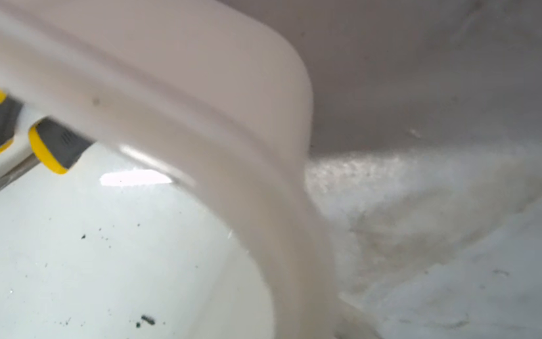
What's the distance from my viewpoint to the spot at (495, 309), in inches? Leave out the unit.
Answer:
5.5
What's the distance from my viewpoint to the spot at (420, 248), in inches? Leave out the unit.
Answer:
5.3
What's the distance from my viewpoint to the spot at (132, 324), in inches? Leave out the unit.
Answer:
6.4
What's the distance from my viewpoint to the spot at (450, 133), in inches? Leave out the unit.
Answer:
4.6
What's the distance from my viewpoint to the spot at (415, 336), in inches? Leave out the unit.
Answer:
5.9
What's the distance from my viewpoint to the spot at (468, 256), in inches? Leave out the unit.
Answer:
5.2
